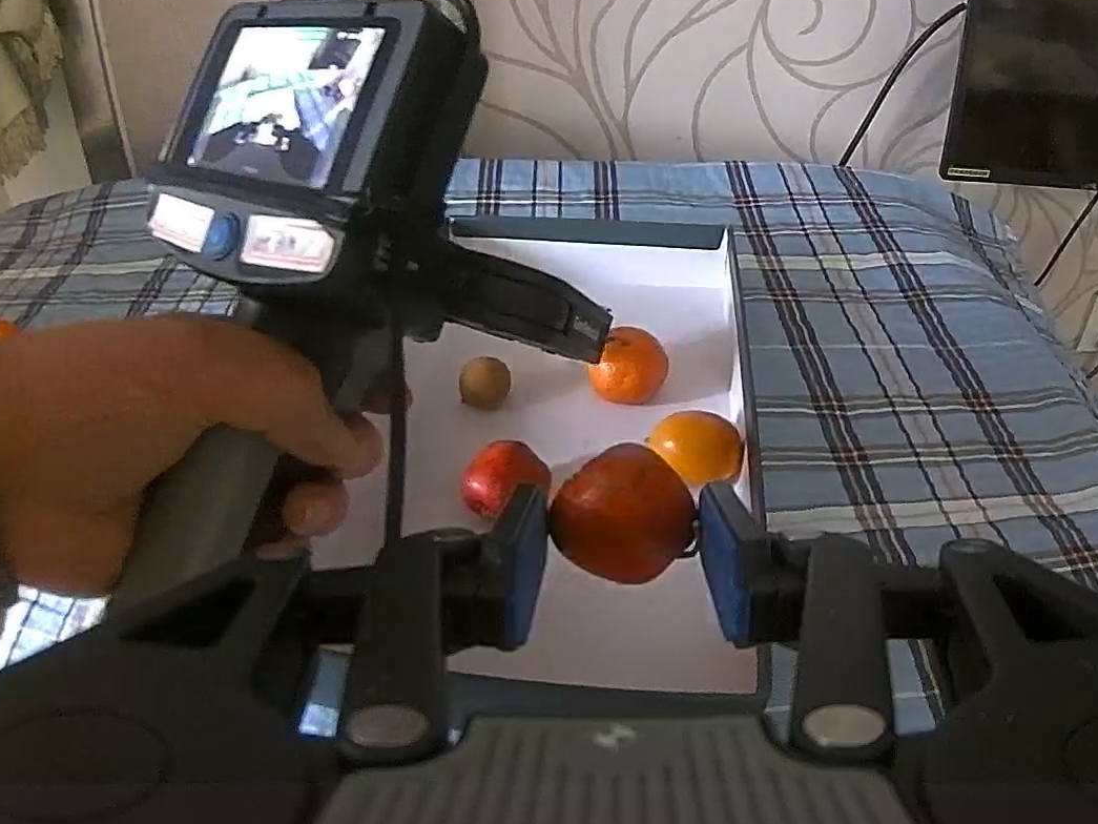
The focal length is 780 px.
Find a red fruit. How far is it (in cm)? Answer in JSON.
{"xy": [509, 464], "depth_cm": 29.7}
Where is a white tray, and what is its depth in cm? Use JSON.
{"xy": [602, 635], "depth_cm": 26.6}
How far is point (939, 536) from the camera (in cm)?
30.1
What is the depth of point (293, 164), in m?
0.177
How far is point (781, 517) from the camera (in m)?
0.318
